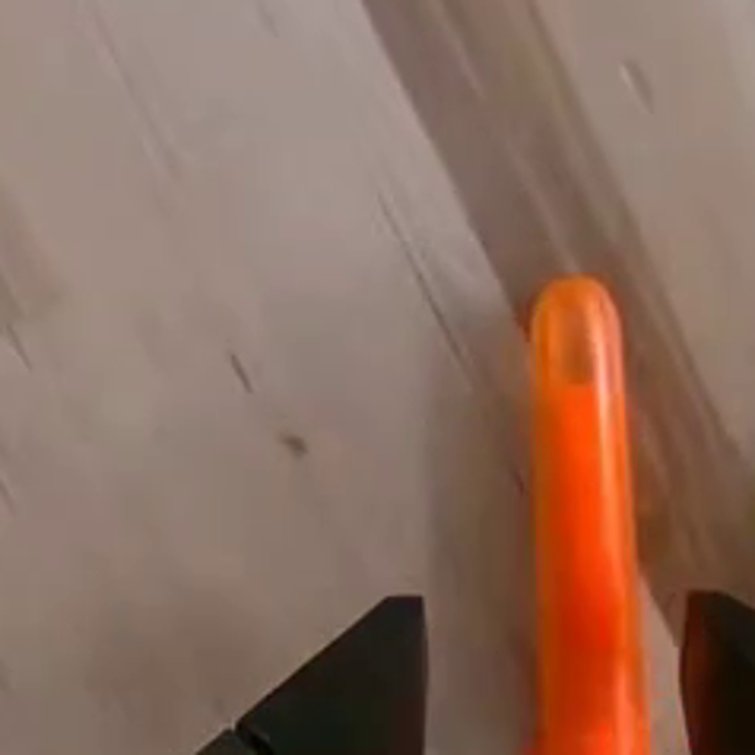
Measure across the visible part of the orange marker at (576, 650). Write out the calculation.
Actual size ≈ 1.3 cm
Opposite edges: (537, 650), (645, 650)
Apparent size = 645 - 537 = 108 px
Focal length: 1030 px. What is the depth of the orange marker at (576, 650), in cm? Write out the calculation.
Distance from the camera = focal length × actual size / apparent size = 1030 × 1.3 / 108 = 12.4 cm
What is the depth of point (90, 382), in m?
0.12
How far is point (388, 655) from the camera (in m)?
0.09
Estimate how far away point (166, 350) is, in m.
0.12
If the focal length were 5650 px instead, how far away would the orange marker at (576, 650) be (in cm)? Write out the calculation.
Distance from the camera = focal length × actual size / apparent size = 5650 × 1.3 / 108 = 68.0 cm
